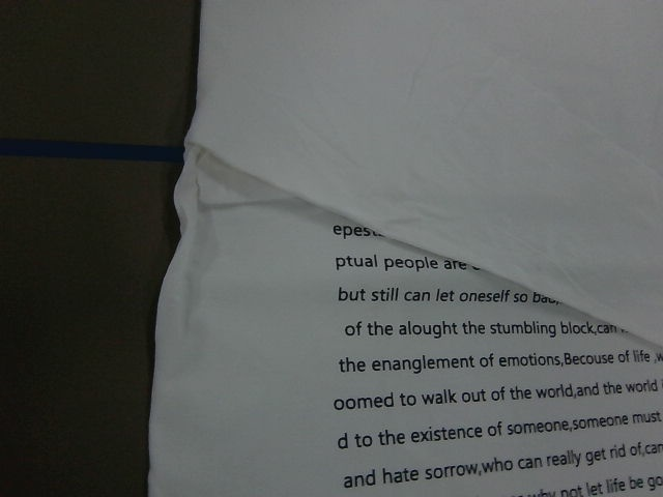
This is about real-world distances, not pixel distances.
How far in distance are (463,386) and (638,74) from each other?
335 millimetres

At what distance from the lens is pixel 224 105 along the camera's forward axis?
311 mm

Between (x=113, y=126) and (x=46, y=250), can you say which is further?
(x=113, y=126)

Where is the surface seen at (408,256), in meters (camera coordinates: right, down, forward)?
(0.052, 0.003, 0.328)

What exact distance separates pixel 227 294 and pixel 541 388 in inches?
8.99

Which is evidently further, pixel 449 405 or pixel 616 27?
pixel 616 27

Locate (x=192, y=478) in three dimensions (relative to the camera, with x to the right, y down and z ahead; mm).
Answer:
(-77, 125, 264)

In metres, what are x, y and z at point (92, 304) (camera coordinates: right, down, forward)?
(-0.133, 0.030, 0.268)

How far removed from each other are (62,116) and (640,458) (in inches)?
17.96

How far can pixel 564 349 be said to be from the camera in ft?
1.161

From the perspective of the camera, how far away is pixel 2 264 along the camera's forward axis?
0.852 feet

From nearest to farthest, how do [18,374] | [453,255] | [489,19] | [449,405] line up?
[18,374] → [449,405] → [453,255] → [489,19]

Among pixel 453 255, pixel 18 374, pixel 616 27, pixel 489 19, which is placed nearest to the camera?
pixel 18 374

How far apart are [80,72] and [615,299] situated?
0.409 metres

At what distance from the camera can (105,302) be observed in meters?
0.271

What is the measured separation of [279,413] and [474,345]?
0.142 m

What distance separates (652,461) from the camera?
35.5 cm

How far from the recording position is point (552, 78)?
403 mm

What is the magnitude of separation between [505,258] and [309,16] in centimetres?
22.5

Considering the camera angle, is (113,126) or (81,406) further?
(113,126)

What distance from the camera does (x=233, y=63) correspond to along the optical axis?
1.057ft

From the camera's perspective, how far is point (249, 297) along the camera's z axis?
0.962ft

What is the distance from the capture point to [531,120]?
387 mm
